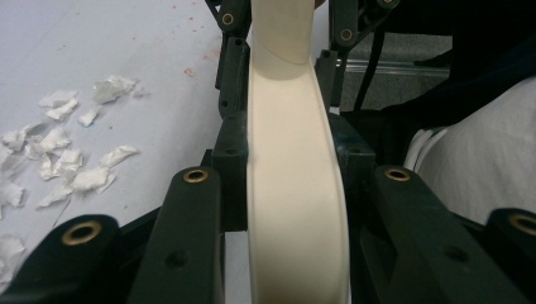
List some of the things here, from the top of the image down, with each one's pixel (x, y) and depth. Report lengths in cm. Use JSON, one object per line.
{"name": "crumpled white paper", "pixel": [113, 88], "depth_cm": 27.4}
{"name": "crumpled white paper", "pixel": [60, 98], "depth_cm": 26.8}
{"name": "crumpled white paper", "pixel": [60, 113], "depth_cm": 25.6}
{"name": "crumpled white paper", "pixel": [86, 119], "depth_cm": 25.1}
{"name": "crumpled white paper", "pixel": [57, 138], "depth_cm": 23.9}
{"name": "crumpled white paper", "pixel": [111, 158], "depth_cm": 22.5}
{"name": "crumpled white paper", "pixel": [70, 161], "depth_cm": 22.5}
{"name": "crumpled white paper", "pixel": [46, 172], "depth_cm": 22.0}
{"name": "crumpled white paper", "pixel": [92, 179], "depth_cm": 21.4}
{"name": "crumpled white paper", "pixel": [58, 194], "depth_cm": 20.9}

